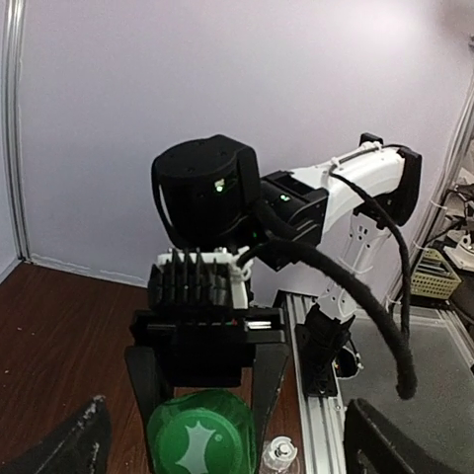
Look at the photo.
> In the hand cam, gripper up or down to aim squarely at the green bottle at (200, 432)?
down
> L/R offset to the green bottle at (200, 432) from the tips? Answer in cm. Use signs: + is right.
-1.0
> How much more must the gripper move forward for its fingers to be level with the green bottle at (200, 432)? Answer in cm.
0.9
